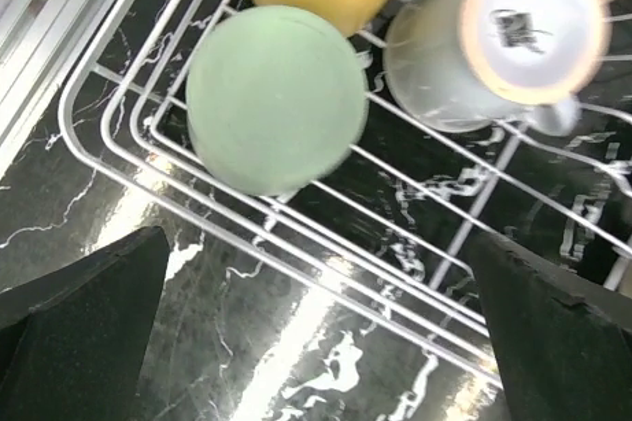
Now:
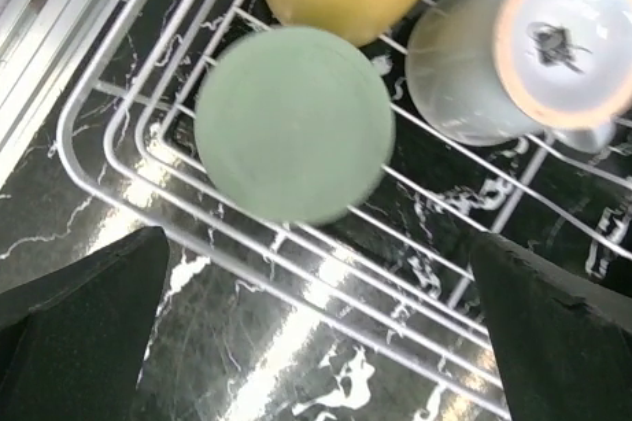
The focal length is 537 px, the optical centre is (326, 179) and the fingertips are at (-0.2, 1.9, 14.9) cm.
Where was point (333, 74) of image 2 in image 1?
[312, 48]
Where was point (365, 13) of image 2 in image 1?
[343, 3]
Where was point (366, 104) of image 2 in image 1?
[342, 77]
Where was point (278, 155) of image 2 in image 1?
[262, 122]
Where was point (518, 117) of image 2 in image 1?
[488, 98]
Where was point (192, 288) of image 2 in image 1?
[185, 275]
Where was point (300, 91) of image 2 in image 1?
[282, 63]
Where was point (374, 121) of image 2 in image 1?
[350, 94]
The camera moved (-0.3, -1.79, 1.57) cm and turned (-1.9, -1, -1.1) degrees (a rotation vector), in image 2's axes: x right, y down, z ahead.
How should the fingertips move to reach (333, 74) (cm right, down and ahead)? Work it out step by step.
Same point in image 1: (312, 48)
Lens distortion: small
Corrected for the turn = (312, 48) rotated by (1.9, 1, 1.1) degrees = (324, 29)
Shift in y = 29 - 74 = -45 px
Pixels from centre = 29 - 179 = -150 px
Depth = (focal length * move down - pixels from centre * move ahead) / shift = (537 * (-1.79) - (-150) * 1.57) / (-45) = (-961.23 - (-235.5)) / (-45) = -725.73 / (-45) = 16.1 cm
Right of the camera = (x - centre x) * depth / focal length = (333 - 326) * 16.1 / 537 = 0.2 cm
Down from the camera = (y - centre y) * depth / focal length = (74 - 179) * 16.1 / 537 = -3.1 cm
From the fingertips = (right, down, depth) - fingertips = (0.2, -3.1, 16.1) - (-0.2, 1.9, 14.9) = (0.4, -5.0, 1.2) cm
If I closed now, would that point be between the fingertips? no
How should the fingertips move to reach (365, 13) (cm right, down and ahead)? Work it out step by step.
Same point in image 1: (343, 3)
Lens distortion: small
Corrected for the turn = (343, 3) rotated by (1.9, 1, 1.1) degrees = (356, -17)
Shift in y = -17 - 13 = -30 px
Pixels from centre = -17 - 179 = -196 px
Depth = (focal length * move down - pixels from centre * move ahead) / shift = (537 * (-1.79) - (-196) * 1.57) / (-30) = (-961.23 - (-307.72)) / (-30) = -653.51 / (-30) = 21.8 cm
Right of the camera = (x - centre x) * depth / focal length = (365 - 326) * 21.8 / 537 = 1.6 cm
Down from the camera = (y - centre y) * depth / focal length = (13 - 179) * 21.8 / 537 = -6.7 cm
From the fingertips = (right, down, depth) - fingertips = (1.6, -6.7, 21.8) - (-0.2, 1.9, 14.9) = (1.8, -8.6, 6.9) cm
If I closed now, would that point be between the fingertips? no
